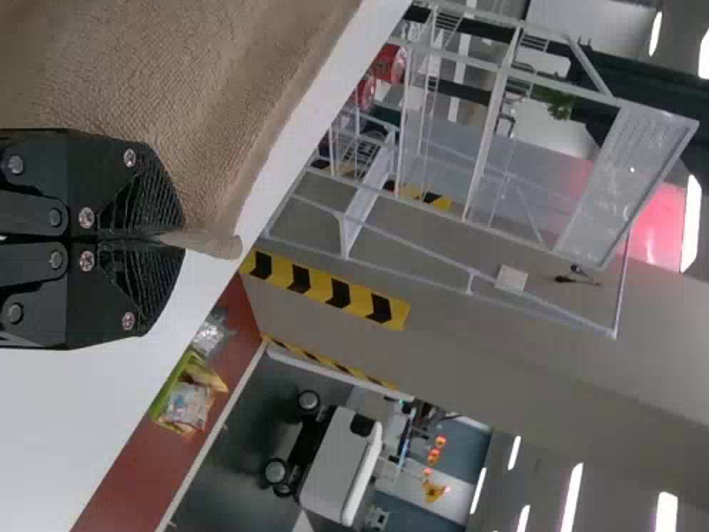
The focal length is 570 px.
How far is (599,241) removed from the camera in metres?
1.882

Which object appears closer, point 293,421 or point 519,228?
point 519,228

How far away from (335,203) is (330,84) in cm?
197.3

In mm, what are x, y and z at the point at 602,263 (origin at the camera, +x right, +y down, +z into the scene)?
(879, -10, 1962)

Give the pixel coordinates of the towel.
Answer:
(167, 54)

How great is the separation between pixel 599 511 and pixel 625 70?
438.7 cm

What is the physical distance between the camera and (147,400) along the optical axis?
1.726 feet

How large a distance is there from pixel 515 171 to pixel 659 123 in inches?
52.30

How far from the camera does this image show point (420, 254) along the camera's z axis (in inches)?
99.08

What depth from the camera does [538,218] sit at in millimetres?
2538

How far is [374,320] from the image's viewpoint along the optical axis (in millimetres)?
2393

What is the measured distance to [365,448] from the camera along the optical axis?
4153mm

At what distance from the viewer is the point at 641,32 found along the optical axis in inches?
377.55

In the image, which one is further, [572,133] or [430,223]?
[572,133]

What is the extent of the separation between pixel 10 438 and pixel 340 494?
397.9 centimetres

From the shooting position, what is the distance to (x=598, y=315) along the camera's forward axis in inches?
90.82

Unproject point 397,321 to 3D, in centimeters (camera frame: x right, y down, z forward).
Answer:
(18.0, 23.0, 235.7)

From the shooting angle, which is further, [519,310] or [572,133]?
[572,133]
